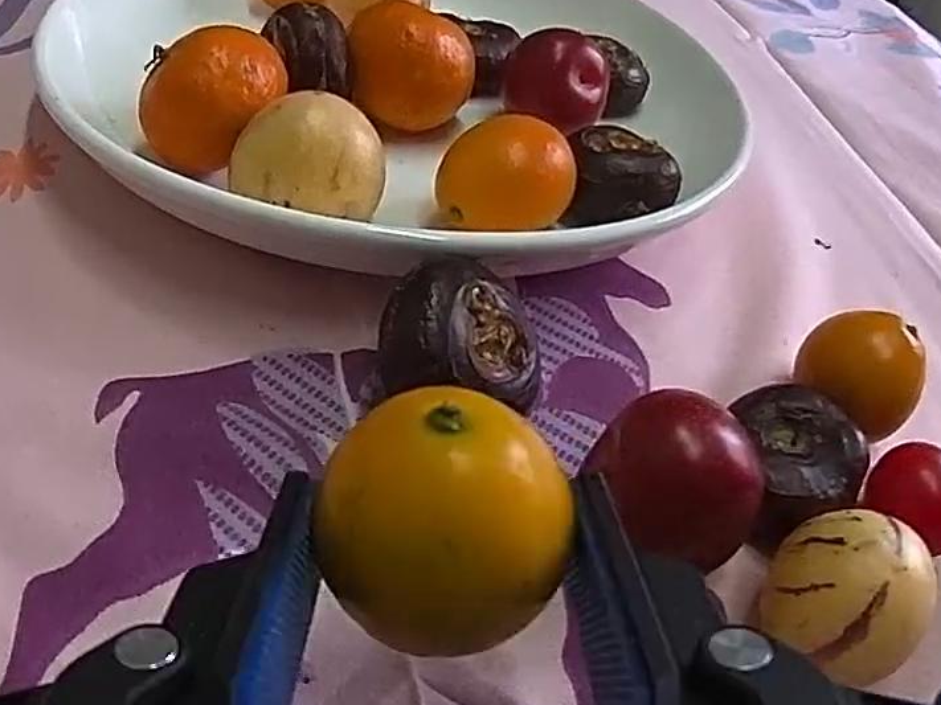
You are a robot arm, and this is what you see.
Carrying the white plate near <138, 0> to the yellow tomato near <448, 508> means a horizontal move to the right in the frame.
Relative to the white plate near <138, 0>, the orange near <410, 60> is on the right in the image.
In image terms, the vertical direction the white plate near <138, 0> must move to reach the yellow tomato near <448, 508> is down.
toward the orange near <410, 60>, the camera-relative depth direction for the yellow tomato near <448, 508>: farther
